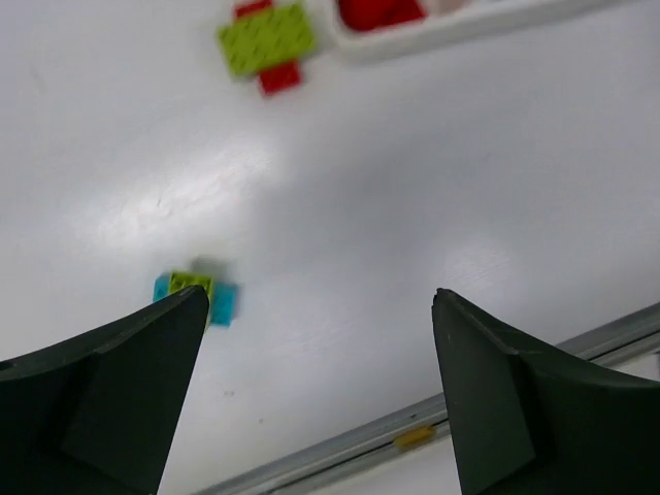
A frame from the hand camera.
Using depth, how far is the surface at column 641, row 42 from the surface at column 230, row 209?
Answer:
14.5 inches.
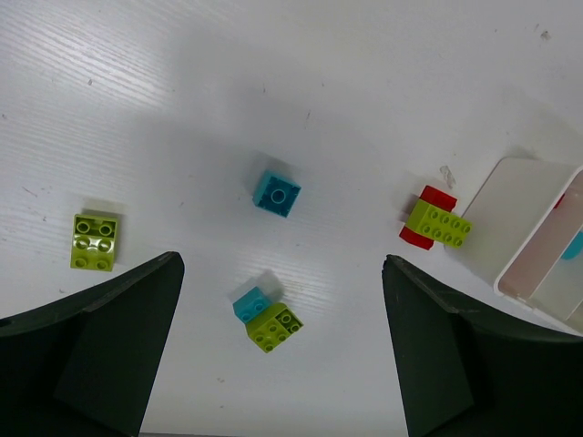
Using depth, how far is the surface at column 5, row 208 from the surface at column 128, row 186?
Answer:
3.7 inches.
